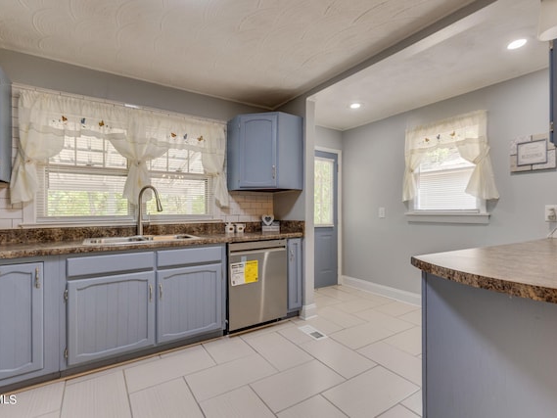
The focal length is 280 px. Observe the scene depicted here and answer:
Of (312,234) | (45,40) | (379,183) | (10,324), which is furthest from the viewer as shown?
(379,183)

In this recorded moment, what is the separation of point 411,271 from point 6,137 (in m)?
4.10

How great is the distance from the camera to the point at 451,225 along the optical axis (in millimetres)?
3090

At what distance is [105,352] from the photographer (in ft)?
6.72

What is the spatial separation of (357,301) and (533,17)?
9.96ft

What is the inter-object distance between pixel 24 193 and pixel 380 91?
132 inches

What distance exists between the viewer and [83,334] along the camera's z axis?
77.8 inches

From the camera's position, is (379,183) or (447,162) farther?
(379,183)

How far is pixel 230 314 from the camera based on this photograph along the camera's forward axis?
2.58 metres

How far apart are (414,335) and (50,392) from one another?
284cm

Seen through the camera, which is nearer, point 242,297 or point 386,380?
point 386,380

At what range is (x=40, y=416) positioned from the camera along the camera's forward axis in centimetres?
159

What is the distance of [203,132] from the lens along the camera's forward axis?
3011 millimetres

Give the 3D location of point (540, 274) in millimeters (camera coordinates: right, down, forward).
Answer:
(799, 200, 855)

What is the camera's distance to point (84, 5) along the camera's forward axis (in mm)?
1745

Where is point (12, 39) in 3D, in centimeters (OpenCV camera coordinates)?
(-197, -126, 209)

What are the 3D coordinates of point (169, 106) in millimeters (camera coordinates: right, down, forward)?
(-1107, -1048, 2871)

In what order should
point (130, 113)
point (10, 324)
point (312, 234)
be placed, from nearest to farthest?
1. point (10, 324)
2. point (130, 113)
3. point (312, 234)

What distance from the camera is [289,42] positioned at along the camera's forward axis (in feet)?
7.03

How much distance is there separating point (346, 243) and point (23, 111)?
3932 millimetres

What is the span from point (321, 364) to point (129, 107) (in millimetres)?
2812

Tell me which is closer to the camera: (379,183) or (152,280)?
(152,280)

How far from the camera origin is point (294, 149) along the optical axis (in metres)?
3.06
